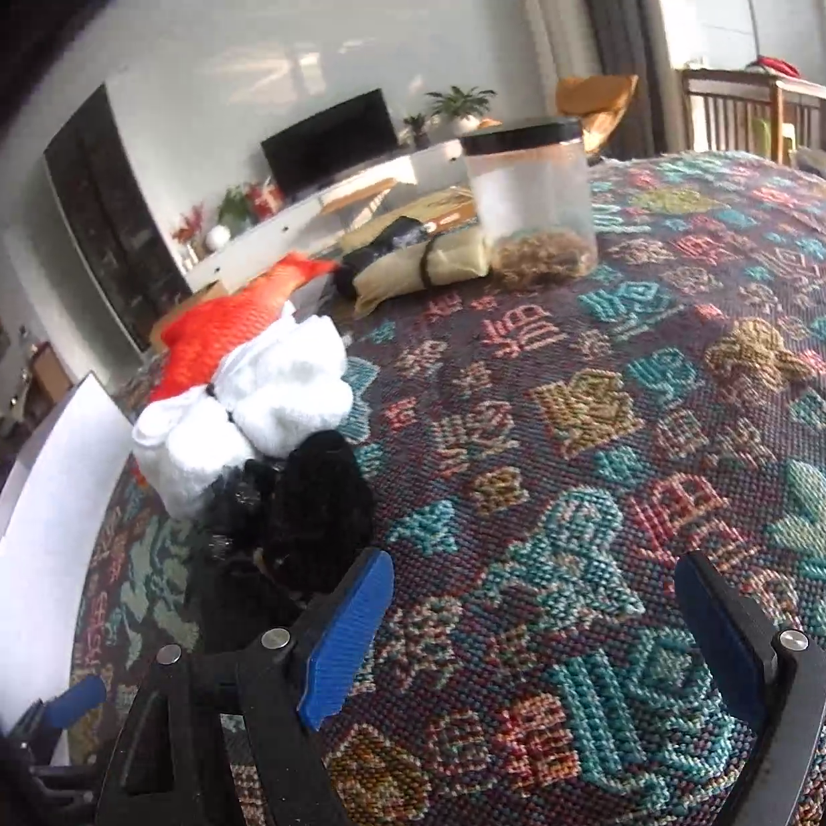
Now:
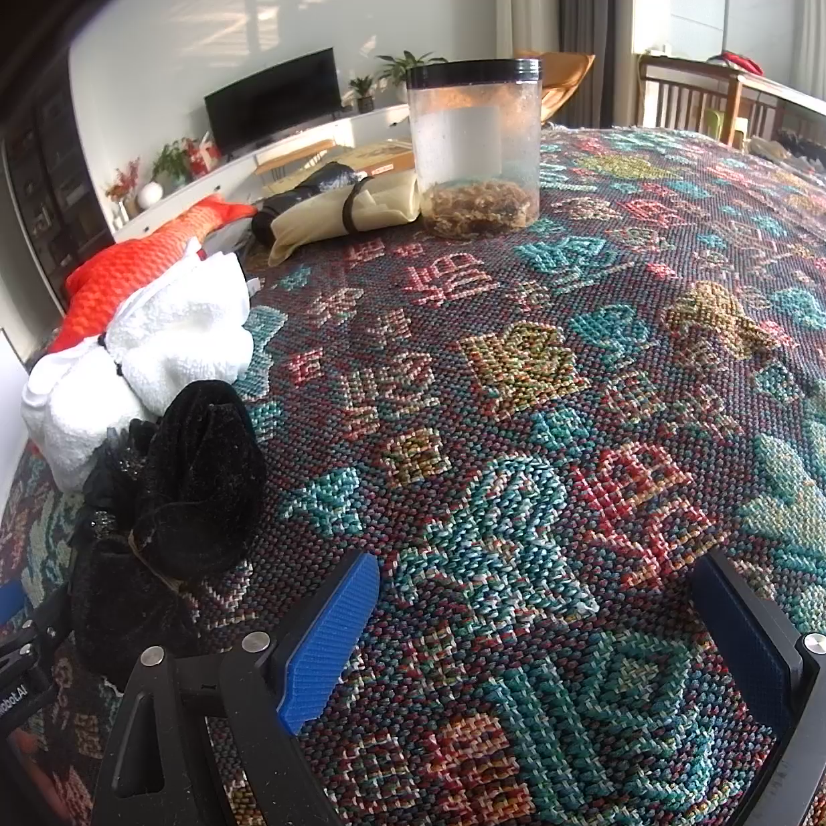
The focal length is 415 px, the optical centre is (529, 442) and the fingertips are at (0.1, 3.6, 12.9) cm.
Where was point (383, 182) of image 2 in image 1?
[453, 240]
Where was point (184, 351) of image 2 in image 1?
[290, 402]
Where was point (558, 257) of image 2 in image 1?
[616, 305]
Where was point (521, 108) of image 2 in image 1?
[569, 166]
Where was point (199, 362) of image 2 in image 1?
[305, 412]
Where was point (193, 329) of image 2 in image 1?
[296, 382]
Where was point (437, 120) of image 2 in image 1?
[494, 179]
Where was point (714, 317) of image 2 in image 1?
[754, 354]
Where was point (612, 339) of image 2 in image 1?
[664, 381]
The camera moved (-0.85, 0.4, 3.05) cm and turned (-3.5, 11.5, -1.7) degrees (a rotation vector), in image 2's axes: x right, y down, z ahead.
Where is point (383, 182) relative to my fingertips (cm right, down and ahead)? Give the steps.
Match in image 1: (453, 240)
Lens distortion: too large to triangulate
Estimated depth: about 22.7 cm
Right of the camera: about -9.8 cm
Down from the camera: about -17.5 cm
Offset = (right, down, depth) - fingertips = (-9.8, -17.5, 22.7) - (0.1, 3.6, 12.9) = (-9.9, -21.1, 9.8) cm
Between the fingers? no
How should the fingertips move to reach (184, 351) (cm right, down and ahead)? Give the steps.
Match in image 1: (290, 402)
Lens distortion: too large to triangulate
Estimated depth: about 13.4 cm
Right of the camera: about -15.5 cm
Down from the camera: about -4.1 cm
Offset = (right, down, depth) - fingertips = (-15.5, -4.1, 13.4) - (0.1, 3.6, 12.9) = (-15.6, -7.7, 0.5) cm
Between the fingers? no
